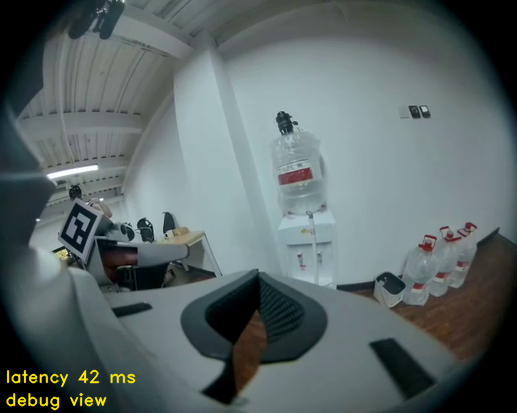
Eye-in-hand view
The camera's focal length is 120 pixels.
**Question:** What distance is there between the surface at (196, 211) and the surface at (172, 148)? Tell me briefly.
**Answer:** They're about 894 millimeters apart.

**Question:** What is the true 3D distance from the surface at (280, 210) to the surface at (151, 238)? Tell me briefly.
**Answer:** Close to 2352 millimeters.

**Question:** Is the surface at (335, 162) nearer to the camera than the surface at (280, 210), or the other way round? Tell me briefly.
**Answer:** The closer one is the surface at (335, 162).

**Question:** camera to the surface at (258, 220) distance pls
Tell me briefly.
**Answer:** Somewhere near 820 millimeters.

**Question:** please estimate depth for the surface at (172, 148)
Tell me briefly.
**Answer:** I'd estimate 1308 millimeters.

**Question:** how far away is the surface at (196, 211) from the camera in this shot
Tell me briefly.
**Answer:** I'd say 1352 millimeters.

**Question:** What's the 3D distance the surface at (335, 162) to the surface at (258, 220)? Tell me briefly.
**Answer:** About 642 millimeters apart.

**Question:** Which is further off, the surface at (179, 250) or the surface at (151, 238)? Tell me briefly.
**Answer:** The surface at (151, 238) is further.

